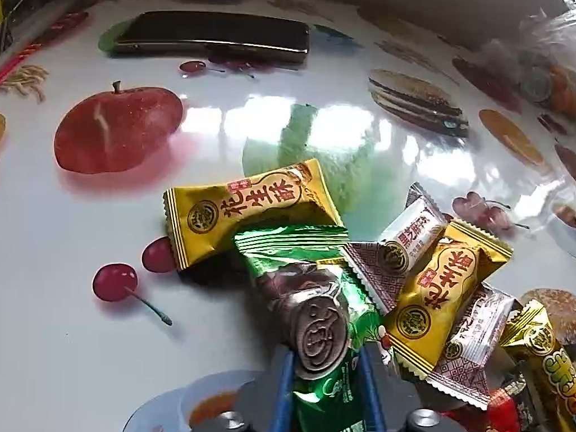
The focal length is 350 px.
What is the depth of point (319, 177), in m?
0.163
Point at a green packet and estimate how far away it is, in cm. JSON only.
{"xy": [301, 276], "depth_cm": 12.9}
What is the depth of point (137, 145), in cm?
16.2
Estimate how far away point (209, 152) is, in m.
0.171
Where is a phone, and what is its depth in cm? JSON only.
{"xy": [158, 32], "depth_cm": 21.2}
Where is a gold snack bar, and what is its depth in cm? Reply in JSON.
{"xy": [205, 217], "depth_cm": 13.8}
